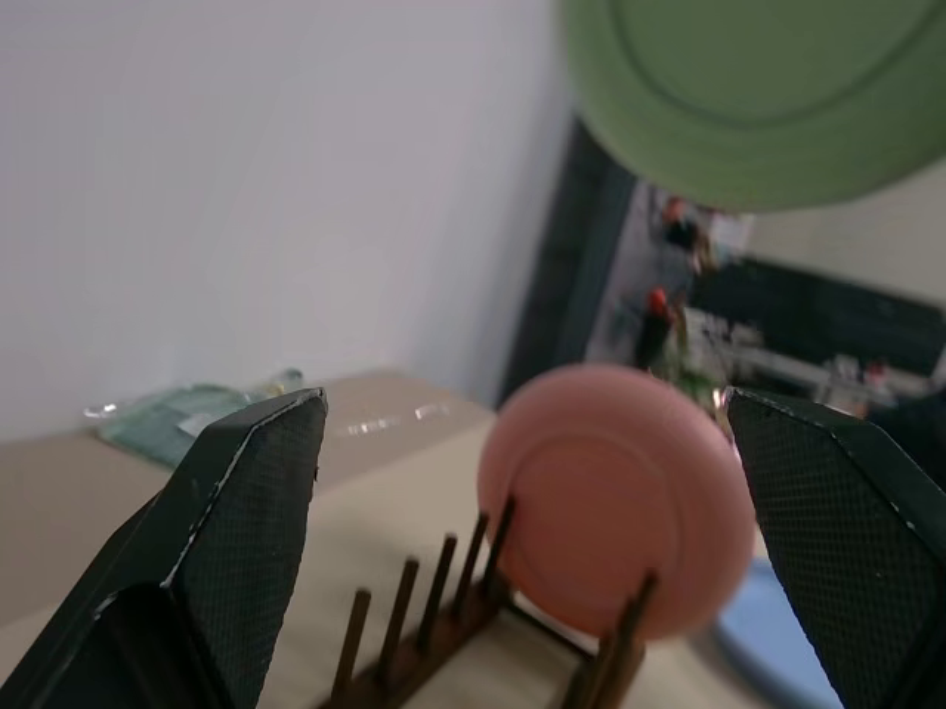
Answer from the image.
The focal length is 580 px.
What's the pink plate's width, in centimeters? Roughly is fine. About 18 cm.
